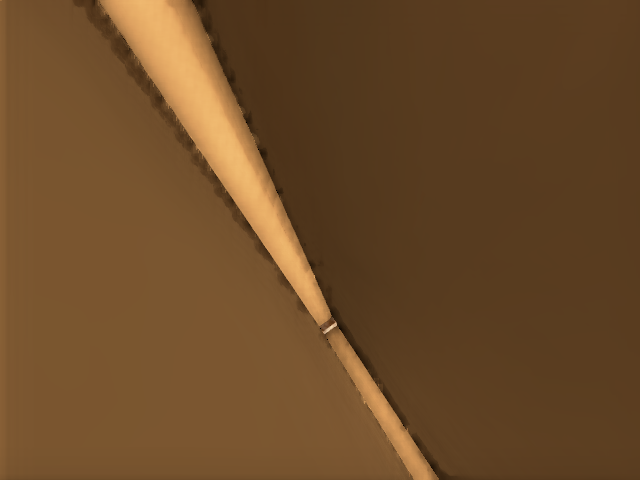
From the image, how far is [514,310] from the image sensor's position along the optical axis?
0.10 m

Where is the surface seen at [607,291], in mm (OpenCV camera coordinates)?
(71, 13, 65)

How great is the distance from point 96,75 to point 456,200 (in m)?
0.12

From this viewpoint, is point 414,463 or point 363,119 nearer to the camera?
point 363,119

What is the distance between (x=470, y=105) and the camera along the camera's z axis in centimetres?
7.0

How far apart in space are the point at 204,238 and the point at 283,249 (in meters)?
0.59

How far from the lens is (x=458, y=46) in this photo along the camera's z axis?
64mm

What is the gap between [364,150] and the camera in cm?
13.1

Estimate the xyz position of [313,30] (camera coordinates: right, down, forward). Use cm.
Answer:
(-0.3, -9.1, 11.3)

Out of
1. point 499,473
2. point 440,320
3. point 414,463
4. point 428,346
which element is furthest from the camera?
point 414,463

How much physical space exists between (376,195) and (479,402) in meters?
0.16

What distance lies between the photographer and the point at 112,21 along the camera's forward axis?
0.824ft

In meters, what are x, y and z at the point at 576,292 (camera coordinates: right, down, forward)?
(0.071, 0.015, 0.072)

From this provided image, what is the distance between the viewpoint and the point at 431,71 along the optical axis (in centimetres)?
7.4

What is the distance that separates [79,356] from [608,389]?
5.08 inches

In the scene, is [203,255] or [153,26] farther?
[153,26]

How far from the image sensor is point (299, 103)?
0.563 ft

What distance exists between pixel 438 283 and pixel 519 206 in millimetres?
75

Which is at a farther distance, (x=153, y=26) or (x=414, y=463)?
(x=414, y=463)

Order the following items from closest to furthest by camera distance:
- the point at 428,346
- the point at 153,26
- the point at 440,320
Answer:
the point at 440,320 → the point at 428,346 → the point at 153,26

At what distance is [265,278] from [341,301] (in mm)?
423

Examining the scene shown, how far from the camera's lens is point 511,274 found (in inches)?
3.55

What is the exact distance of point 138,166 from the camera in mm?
61
